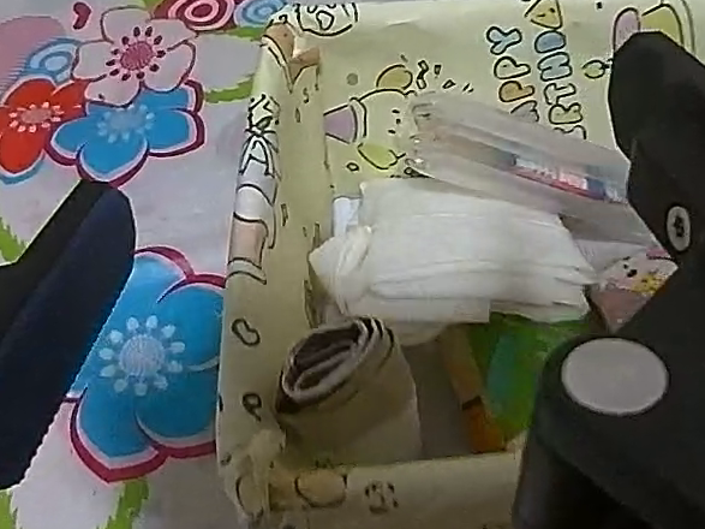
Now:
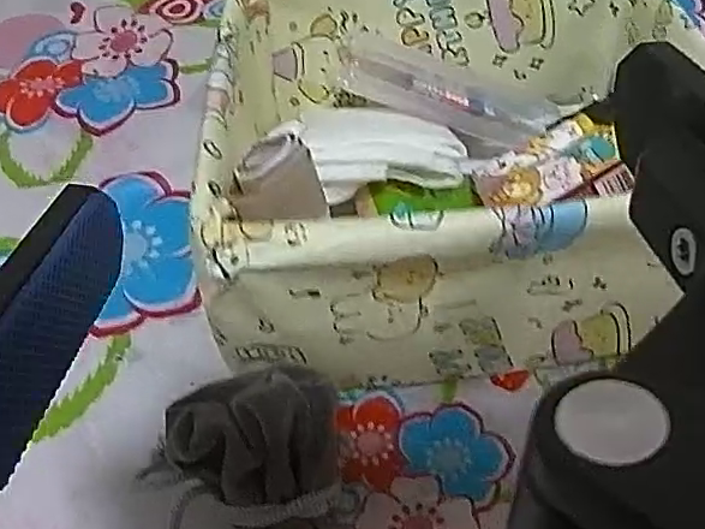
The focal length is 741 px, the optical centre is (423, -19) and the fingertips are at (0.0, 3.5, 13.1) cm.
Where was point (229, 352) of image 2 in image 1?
out of view
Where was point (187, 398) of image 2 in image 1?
out of view
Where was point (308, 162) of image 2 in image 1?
[388, 357]
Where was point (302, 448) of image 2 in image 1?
out of view
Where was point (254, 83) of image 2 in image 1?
[301, 169]
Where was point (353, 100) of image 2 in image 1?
[434, 182]
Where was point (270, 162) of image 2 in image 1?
[335, 374]
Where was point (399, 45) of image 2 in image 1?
[496, 107]
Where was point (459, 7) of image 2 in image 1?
[577, 54]
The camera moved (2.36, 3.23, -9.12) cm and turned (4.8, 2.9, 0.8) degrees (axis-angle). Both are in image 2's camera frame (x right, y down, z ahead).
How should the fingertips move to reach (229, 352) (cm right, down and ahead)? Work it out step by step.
In image 1: out of view, so can't triangulate
Depth ≈ 22.0 cm
Right of the camera ≈ -6.5 cm
Down from the camera ≈ 12.4 cm
Offset = (right, down, depth) - fingertips = (-6.5, 12.4, 22.0) - (0.0, 3.5, 13.1) = (-6.5, 8.9, 8.9) cm
Would the fingertips close on that exact spot? no
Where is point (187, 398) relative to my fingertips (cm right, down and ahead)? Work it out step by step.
In image 1: out of view, so can't triangulate
Depth ≈ 19.6 cm
Right of the camera ≈ -7.3 cm
Down from the camera ≈ 13.0 cm
Offset = (right, down, depth) - fingertips = (-7.3, 13.0, 19.6) - (0.0, 3.5, 13.1) = (-7.3, 9.5, 6.5) cm
Would the fingertips close on that exact spot? no
